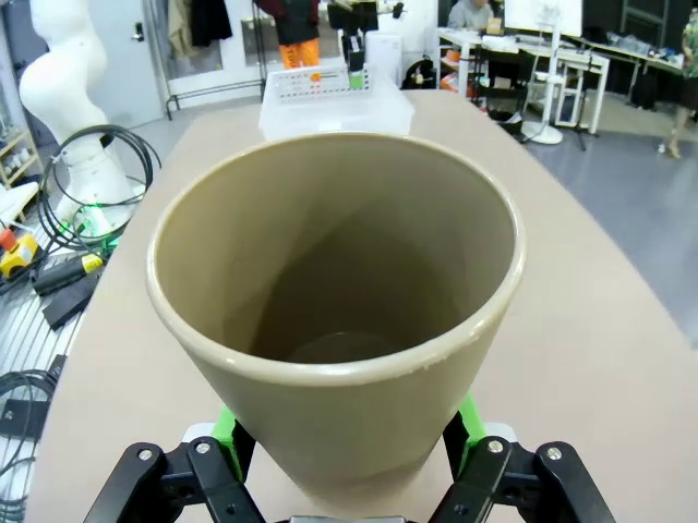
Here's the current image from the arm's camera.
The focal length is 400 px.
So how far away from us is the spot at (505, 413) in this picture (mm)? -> 258 mm
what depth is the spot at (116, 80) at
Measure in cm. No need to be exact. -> 322 cm
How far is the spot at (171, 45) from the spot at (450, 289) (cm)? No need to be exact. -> 409 cm
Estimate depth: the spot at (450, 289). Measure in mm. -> 123 mm
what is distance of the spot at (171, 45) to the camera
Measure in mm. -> 3078 mm
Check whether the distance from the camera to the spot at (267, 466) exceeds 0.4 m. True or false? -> False
